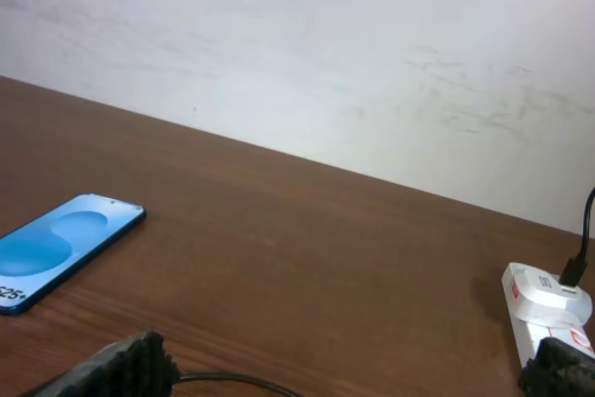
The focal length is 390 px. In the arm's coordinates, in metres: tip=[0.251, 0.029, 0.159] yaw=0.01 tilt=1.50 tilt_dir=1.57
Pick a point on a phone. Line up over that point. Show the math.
Phone: pixel (30, 260)
Going straight down, the gripper lands: below the picture
Offset right in the picture ≈ -0.236 m
Offset up in the picture ≈ 0.183 m
Picture right, in the arm's axes = (cos(yaw), sin(yaw)) = (cos(0.01), sin(0.01)) = (1.000, 0.010)
Picture up, in the arm's axes = (-sin(yaw), cos(yaw)) = (-0.010, 1.000)
Move = offset right × picture right + offset up × picture up = -0.236 × (1.000, 0.010) + 0.183 × (-0.010, 1.000) = (-0.238, 0.181) m
New position = tip + move = (0.251, 0.029) + (-0.238, 0.181) = (0.013, 0.210) m
Distance to move = √((-0.238)² + 0.181²) = 0.299 m
Lined up already (within 0.02 m)? 0.299 ≥ 0.02, so no
